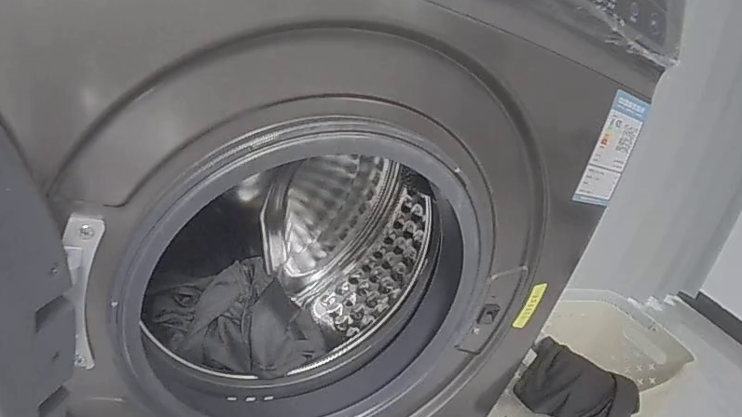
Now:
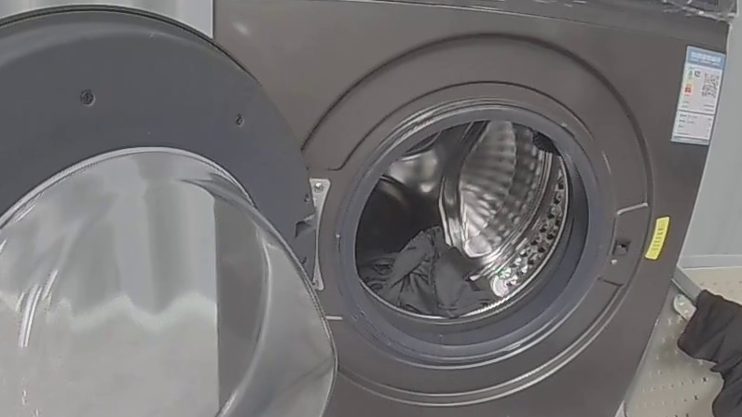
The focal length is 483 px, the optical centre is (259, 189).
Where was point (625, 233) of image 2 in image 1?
[495, 299]
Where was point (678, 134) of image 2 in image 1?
[581, 192]
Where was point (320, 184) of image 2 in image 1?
[88, 227]
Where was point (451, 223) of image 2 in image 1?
[273, 239]
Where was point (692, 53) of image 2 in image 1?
[619, 98]
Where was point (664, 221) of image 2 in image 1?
[541, 287]
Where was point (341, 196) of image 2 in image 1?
[123, 247]
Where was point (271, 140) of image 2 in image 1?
out of view
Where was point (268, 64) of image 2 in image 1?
[12, 22]
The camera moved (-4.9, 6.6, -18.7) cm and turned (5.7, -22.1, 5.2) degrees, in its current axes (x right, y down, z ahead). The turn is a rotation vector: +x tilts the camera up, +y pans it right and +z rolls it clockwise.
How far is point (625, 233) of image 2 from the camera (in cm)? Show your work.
Same point in image 1: (495, 299)
Lens distortion: too large to triangulate
Estimated depth ~ 50.0 cm
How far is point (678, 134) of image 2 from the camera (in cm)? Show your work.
Same point in image 1: (581, 192)
Lens distortion: too large to triangulate
Estimated depth ~ 44.9 cm
